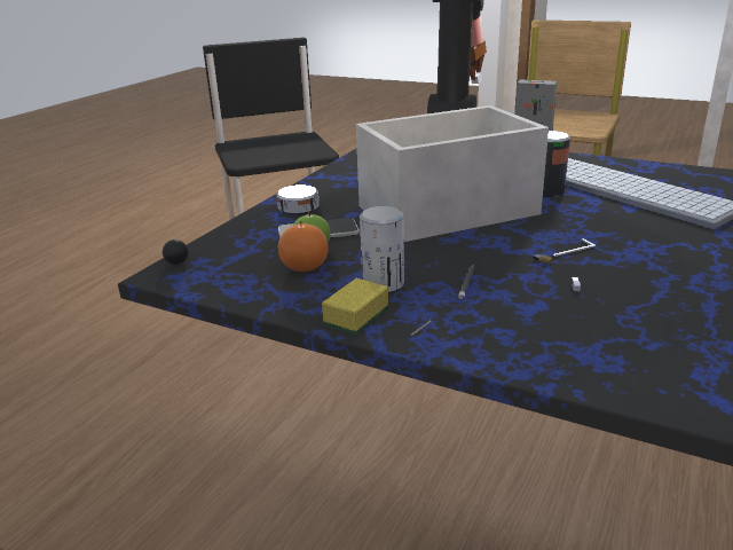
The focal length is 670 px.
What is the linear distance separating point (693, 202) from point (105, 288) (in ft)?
7.14

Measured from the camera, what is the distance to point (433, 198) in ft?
3.90

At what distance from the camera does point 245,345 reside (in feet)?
7.40

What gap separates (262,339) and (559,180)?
49.65 inches

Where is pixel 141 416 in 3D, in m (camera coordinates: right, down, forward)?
(-0.653, 0.410, 1.938)

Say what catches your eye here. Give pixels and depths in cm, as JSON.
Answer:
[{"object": "ball", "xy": [174, 251], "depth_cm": 112.5}, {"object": "can", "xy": [298, 199], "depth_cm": 132.0}, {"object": "sponge", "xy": [355, 306], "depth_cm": 92.4}, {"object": "keyboard", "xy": [649, 195], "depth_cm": 131.8}]

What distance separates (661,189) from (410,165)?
1.824 ft

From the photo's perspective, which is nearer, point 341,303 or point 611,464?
point 341,303

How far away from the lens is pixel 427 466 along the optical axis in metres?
1.72

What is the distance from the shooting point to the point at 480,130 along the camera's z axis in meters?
1.38

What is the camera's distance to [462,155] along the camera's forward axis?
1.17 metres

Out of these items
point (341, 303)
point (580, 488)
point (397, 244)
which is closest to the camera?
point (341, 303)

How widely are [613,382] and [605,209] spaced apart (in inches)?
22.89

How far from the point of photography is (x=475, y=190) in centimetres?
121.4

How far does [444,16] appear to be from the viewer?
147.8cm

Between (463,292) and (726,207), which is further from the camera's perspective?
(726,207)

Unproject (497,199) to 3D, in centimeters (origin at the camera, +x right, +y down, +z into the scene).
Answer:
(24.4, -13.9, 124.1)

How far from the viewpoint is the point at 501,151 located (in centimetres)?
120.0
